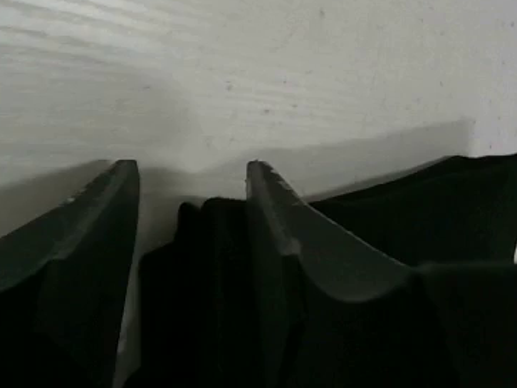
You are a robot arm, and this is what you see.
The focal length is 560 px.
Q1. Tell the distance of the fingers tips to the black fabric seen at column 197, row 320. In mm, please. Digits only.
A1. 51

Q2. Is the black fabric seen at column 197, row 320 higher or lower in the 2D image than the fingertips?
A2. lower

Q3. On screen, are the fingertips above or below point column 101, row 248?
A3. above

